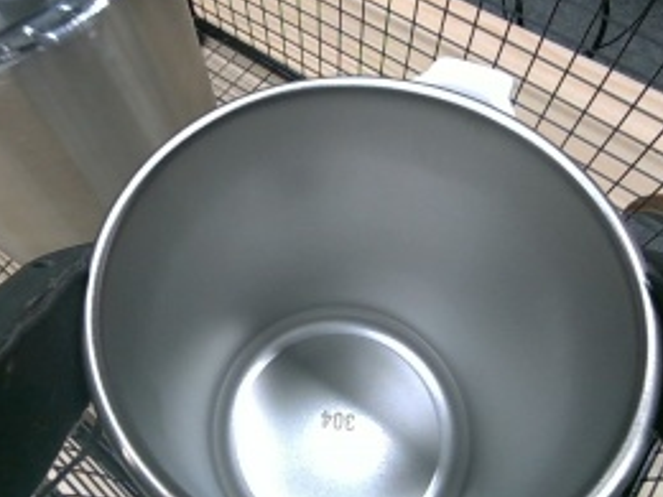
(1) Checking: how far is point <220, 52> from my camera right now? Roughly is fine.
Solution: 13 inches
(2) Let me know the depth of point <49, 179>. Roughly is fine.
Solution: 5 inches
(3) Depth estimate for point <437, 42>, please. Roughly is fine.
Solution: 12 inches
